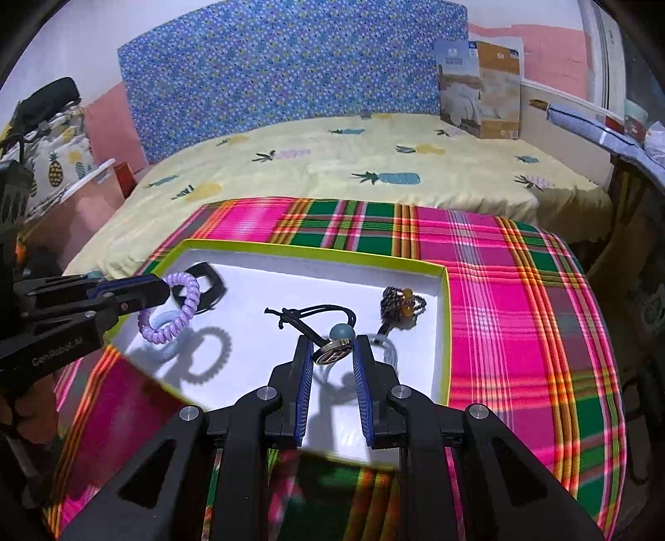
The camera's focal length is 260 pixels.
- the bed located at (374, 167) or the spot at pixel (292, 254) farther away: the bed located at (374, 167)
- depth at the spot at pixel (174, 299): 23.1 cm
- the spot at pixel (215, 95) z distance from camera: 96.3 cm
- more remote of the spot at pixel (410, 127) and the spot at pixel (439, 201): the spot at pixel (410, 127)
- the spot at pixel (355, 121) camera range: 110.9 cm
